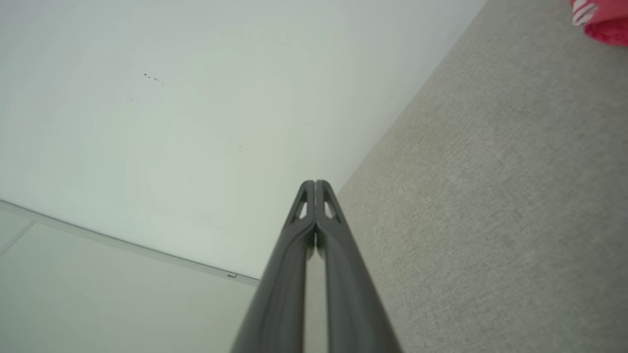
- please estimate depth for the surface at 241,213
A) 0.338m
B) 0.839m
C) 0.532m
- B) 0.839m
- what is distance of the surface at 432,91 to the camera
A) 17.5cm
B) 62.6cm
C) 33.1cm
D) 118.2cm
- C) 33.1cm
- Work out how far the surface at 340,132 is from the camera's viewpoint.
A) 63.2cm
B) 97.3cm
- A) 63.2cm
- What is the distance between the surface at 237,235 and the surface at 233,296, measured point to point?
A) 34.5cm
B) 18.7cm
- A) 34.5cm
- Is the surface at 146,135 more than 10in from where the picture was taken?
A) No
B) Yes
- B) Yes
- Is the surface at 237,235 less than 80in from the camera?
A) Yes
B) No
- A) Yes
